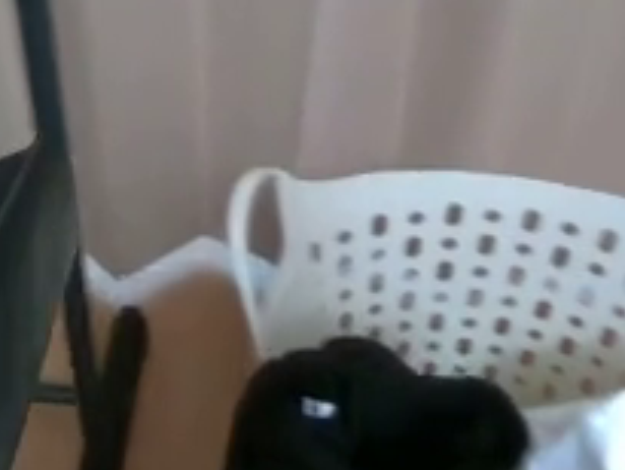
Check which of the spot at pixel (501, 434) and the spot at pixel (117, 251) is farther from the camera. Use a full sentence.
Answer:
Of the pair the spot at pixel (501, 434) and the spot at pixel (117, 251), the one farther out is the spot at pixel (117, 251).
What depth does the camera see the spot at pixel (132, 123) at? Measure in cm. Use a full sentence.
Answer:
The range from the camera to the spot at pixel (132, 123) is 100.2 centimeters.
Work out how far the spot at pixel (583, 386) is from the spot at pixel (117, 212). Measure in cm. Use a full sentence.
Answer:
Taking depth into account, the spot at pixel (583, 386) and the spot at pixel (117, 212) are 52.0 centimeters apart.
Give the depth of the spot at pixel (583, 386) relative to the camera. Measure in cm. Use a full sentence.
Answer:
The estimated depth of the spot at pixel (583, 386) from the camera is 97.7 centimeters.
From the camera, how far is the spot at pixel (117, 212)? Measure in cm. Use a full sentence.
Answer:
The distance between the lens and the spot at pixel (117, 212) is 107.5 centimeters.
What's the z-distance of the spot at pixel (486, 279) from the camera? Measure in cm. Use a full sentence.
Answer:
From where the picture was taken, the spot at pixel (486, 279) is about 92.9 centimeters away.
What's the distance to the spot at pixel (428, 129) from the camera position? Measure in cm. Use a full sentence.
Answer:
The distance between the lens and the spot at pixel (428, 129) is 103.5 centimeters.
